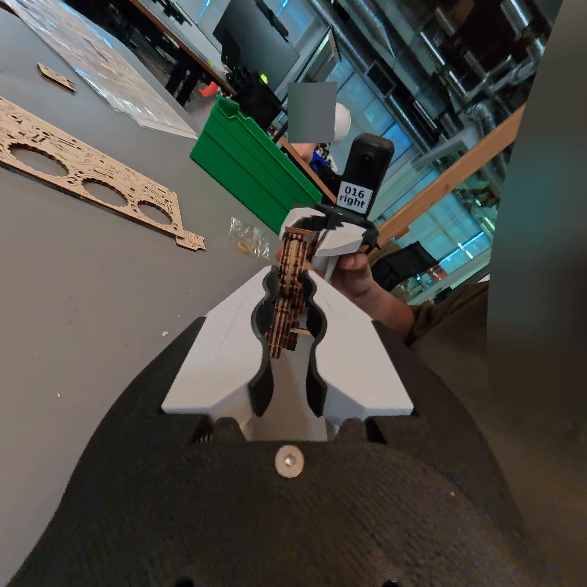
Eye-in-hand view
1. Which would the camera see as farther away: the plastic bag seen at (247, 238) or the green bin seen at (250, 165)?
green bin
2. distance camera pixel (219, 146)
[centimetres]
40.6
3. Compare pixel (584, 526) with pixel (28, 173): which one is closer to the camera?
pixel (584, 526)
